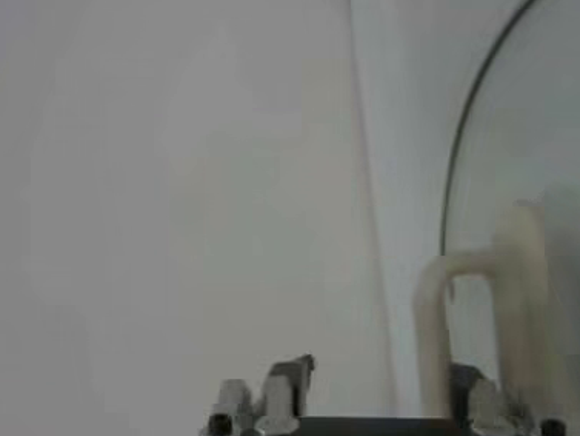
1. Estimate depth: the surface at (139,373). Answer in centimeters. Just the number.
49.4
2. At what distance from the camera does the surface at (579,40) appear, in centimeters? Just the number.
17.9
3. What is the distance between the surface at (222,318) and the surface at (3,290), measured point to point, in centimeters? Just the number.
20.3
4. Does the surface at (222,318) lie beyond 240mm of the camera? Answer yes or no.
Yes.
